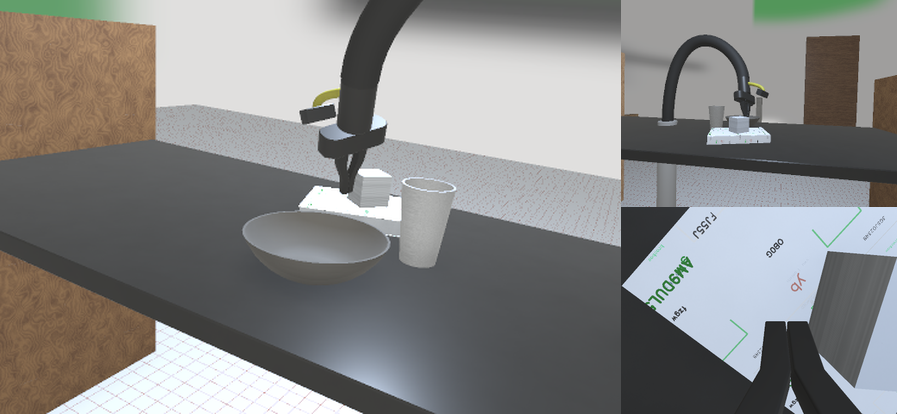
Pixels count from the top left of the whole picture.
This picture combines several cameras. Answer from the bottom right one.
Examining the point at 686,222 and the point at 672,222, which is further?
the point at 672,222

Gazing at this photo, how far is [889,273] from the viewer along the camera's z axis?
8.9cm

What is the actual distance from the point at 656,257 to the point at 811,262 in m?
0.080

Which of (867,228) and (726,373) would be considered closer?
(867,228)

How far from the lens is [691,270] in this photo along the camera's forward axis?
4.89 inches

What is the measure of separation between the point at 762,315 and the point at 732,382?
0.064 metres

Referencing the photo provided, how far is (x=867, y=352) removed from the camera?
95 mm

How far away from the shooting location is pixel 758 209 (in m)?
0.123

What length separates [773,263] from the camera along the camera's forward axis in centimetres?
13.2

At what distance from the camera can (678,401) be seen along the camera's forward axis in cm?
17.1

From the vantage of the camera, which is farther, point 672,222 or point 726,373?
point 726,373

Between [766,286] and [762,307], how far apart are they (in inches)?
0.48

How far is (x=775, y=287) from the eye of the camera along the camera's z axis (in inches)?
5.35

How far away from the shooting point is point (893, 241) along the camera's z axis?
0.470 feet

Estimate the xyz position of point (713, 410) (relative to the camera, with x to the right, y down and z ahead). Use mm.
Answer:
(-33, 72, 179)

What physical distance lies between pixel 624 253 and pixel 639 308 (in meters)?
0.033

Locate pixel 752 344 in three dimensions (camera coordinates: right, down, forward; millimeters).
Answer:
(-4, 20, 142)
